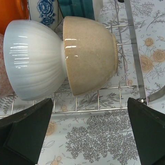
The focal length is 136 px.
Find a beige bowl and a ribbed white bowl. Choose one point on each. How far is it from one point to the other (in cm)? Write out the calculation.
Beige bowl: pixel (90, 55), depth: about 15.3 cm
Ribbed white bowl: pixel (36, 68), depth: about 15.8 cm
Gap across the image: about 6.6 cm
Depth gap = 15.8 - 15.3 = 0.5 cm
Total distance = sqrt(gap across the image^2 + depth gap^2) = sqrt(6.6^2 + 0.5^2) = 6.6 cm
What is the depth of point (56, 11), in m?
0.22
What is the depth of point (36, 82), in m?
0.16
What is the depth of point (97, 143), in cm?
25.8
